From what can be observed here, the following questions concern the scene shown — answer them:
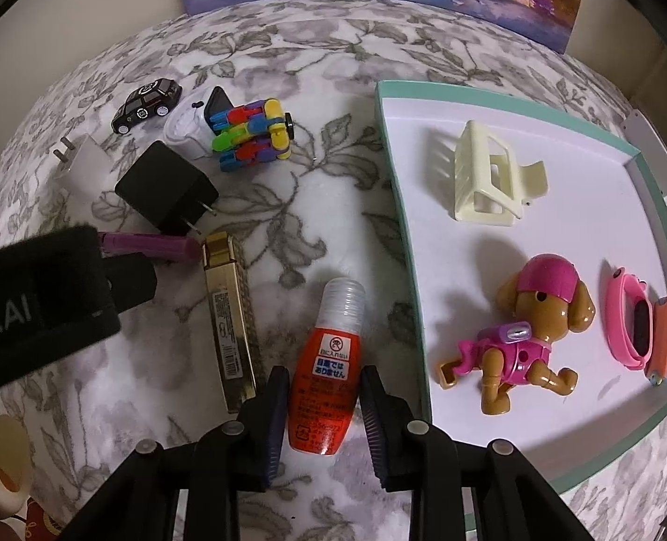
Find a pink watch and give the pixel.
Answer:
[632, 325]

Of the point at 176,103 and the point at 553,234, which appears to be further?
the point at 176,103

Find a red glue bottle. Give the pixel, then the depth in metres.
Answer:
(325,382), 0.104 metres

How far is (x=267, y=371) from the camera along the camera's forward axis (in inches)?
4.90

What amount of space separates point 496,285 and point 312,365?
9.9 cm

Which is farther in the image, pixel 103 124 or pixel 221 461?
pixel 103 124

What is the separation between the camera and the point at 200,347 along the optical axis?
0.128 meters

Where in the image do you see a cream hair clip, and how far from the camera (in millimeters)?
[486,180], 116 millimeters

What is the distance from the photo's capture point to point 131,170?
13.2cm

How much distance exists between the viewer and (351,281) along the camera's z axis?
5.05 inches

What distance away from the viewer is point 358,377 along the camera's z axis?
0.111 meters

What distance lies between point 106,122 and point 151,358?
0.825ft

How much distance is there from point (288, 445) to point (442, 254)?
118mm

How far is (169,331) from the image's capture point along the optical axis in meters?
0.131

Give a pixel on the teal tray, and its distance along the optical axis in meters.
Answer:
(409,240), 0.109 meters

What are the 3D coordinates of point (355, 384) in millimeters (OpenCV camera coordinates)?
(9, 45, 108)

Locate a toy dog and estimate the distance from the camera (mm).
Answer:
(524, 335), 94 mm

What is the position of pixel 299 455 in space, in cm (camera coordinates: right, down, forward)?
(-1.5, 8.4, 11.1)

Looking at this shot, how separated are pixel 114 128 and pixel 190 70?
9.1 centimetres

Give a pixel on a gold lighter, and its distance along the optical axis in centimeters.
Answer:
[228, 325], 11.2 centimeters

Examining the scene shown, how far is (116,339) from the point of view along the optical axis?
13.0cm

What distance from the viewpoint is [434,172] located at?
0.152m

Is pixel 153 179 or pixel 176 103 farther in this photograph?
pixel 176 103
